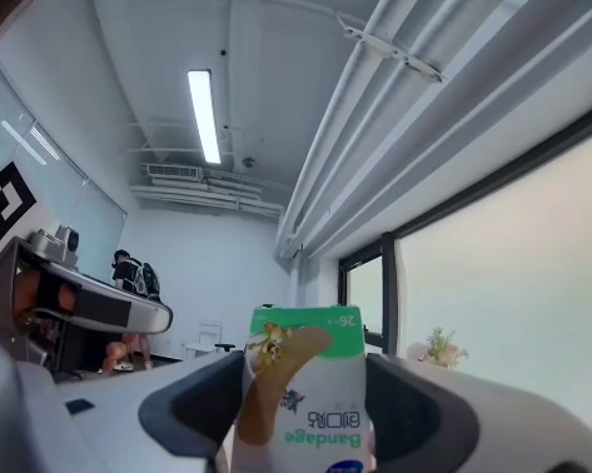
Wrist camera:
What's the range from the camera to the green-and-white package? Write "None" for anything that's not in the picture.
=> 0.2 ft.
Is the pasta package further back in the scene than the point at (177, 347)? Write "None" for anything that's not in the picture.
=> None
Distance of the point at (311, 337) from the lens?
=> 0.3 ft.
